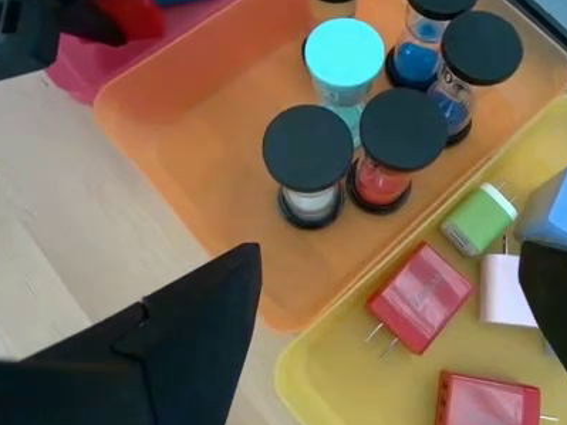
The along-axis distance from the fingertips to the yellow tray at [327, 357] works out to 5.7in.
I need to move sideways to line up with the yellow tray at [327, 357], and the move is 1.1in to the left.
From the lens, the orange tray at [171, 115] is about 13.1in away.
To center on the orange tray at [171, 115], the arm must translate left.
